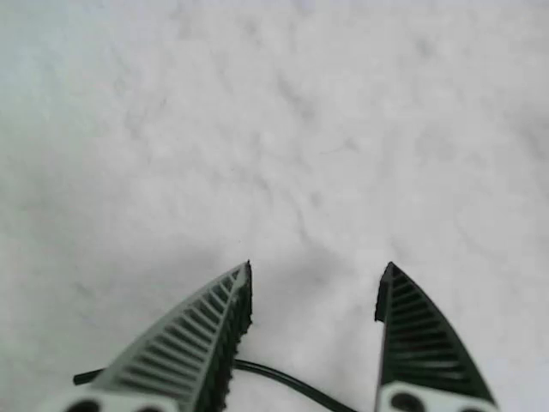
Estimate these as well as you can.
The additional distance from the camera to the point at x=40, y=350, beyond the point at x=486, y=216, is 22 millimetres.
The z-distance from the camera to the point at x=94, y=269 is 156 millimetres.
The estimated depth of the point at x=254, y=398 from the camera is 150 millimetres.
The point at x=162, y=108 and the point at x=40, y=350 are 111 millimetres apart.
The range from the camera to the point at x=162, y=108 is 150 millimetres.
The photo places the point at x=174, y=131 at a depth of 150 millimetres.
